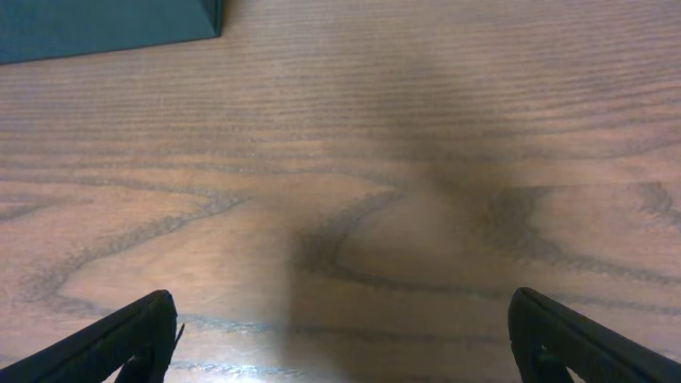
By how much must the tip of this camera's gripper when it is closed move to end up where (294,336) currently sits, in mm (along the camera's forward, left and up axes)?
(64, 20, -33)

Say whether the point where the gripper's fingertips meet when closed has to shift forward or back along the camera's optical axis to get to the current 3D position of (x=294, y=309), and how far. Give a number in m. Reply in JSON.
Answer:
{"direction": "forward", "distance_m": 0.068}

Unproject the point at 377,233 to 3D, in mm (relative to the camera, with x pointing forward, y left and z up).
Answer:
(174, -20, -22)

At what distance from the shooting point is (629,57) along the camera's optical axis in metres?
0.20

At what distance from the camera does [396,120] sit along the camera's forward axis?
0.20m

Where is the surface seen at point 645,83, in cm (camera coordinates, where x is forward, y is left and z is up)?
(19.7, -17.8, 6.1)

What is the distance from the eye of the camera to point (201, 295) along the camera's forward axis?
167mm

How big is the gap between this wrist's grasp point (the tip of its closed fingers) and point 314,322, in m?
0.07

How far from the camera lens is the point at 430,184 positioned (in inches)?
7.17

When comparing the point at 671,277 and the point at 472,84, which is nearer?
the point at 671,277

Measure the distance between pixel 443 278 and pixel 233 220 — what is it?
0.357 ft

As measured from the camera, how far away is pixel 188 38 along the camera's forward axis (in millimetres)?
221

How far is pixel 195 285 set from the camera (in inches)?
6.66

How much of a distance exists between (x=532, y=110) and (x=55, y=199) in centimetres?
27.2

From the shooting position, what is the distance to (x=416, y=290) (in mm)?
163

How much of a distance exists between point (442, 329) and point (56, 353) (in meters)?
0.14

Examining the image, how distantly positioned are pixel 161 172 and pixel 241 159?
0.149ft

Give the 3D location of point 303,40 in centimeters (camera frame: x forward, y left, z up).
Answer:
(22.1, 2.1, 9.6)

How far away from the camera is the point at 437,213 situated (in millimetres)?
176

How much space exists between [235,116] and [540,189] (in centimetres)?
17.2

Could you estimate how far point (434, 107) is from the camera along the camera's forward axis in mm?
199

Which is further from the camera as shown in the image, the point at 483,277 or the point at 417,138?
the point at 417,138

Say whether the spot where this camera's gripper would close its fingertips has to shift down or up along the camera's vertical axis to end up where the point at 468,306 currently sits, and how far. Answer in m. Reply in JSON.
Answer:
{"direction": "down", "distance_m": 0.020}

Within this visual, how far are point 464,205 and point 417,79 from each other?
0.08 m
